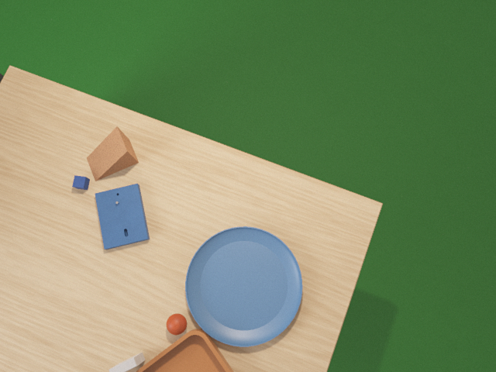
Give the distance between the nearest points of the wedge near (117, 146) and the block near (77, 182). Approx. 0.9 cm.
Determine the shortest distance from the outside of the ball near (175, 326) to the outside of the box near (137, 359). Approx. 6.8 cm.
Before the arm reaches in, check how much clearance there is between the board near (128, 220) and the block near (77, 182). Approx. 2.3 cm.
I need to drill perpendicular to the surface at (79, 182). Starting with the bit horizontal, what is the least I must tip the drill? Approx. 89 degrees.
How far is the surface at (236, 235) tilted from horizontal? Approx. 24 degrees.
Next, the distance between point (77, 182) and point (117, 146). Approx. 12.2 cm.
